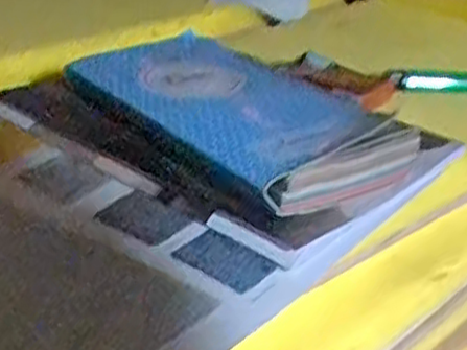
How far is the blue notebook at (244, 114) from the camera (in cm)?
53.4
